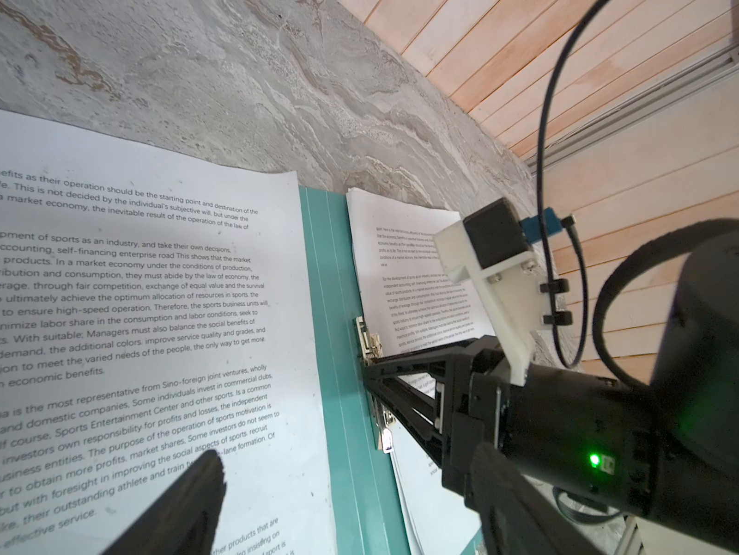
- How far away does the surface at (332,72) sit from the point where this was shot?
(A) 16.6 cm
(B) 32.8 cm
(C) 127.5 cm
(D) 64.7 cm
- (B) 32.8 cm
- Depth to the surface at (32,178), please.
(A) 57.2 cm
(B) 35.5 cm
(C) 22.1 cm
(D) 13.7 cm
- (D) 13.7 cm
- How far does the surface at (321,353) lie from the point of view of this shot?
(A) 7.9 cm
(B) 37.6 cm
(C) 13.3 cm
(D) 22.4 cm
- (D) 22.4 cm
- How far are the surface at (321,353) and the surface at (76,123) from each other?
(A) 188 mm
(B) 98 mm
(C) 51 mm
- (A) 188 mm
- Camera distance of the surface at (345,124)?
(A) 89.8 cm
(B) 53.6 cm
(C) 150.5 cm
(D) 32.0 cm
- (D) 32.0 cm
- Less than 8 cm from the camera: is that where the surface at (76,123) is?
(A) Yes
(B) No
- (B) No
